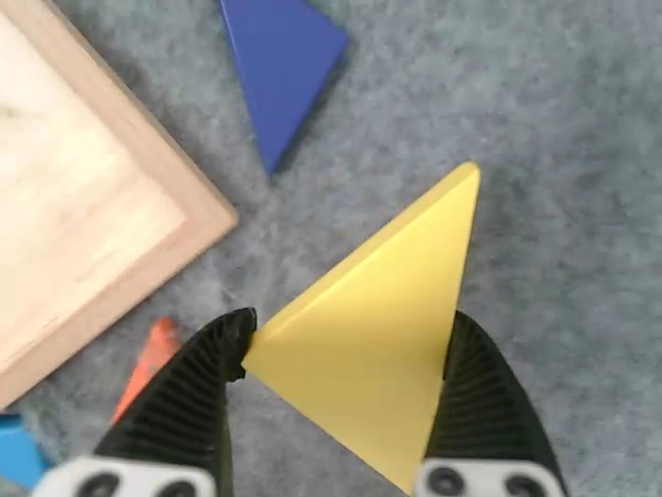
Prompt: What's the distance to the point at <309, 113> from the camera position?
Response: 15.0 cm

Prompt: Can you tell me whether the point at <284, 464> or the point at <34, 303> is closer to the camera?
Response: the point at <34, 303>

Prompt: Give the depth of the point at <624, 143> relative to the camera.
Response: 16.6 cm

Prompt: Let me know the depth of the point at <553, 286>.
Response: 18.2 cm

